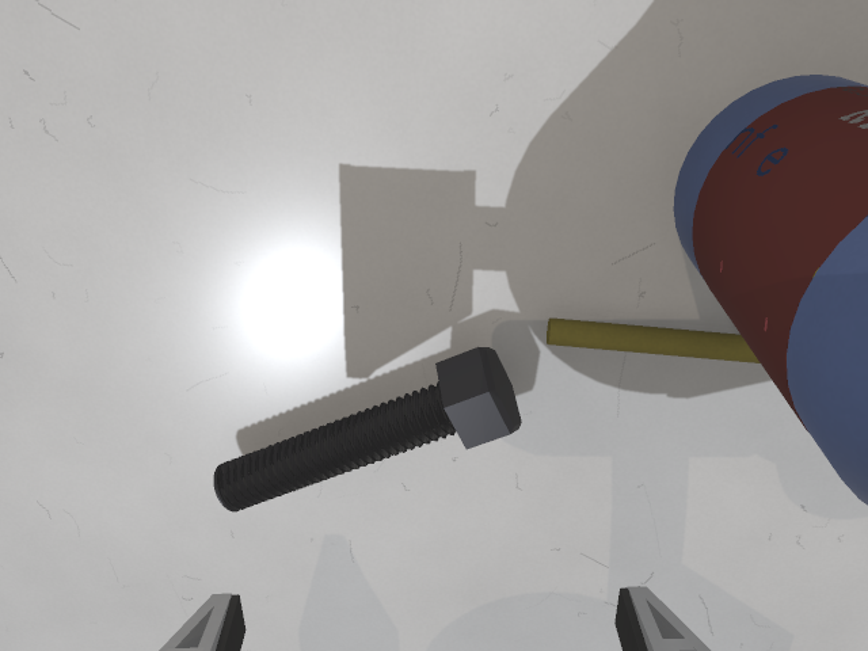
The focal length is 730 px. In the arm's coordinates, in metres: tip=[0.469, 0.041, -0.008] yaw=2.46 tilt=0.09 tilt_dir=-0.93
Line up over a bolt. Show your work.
Bolt: pixel (380, 431)
Going straight down, the gripper lands at: (445, 446)
Error right in the picture ≈ -0.013 m
Error up in the picture ≈ 0.013 m
Picture right, in the arm's axes = (cos(yaw), sin(yaw)) = (cos(2.46), sin(2.46)) = (-0.777, 0.630)
Picture up, in the arm's axes = (-sin(yaw), cos(yaw)) = (-0.630, -0.777)
Move = error right × picture right + error up × picture up = -0.013 × (-0.777, 0.630) + 0.013 × (-0.630, -0.777) = (0.002, -0.018) m
Target = tip + move = (0.469, 0.041) + (0.002, -0.018) = (0.471, 0.023) m
Distance to move = √(0.002² + (-0.018)²) = 0.018 m
Lined up before moving (within 0.02 m)? 0.018 < 0.02, so yes
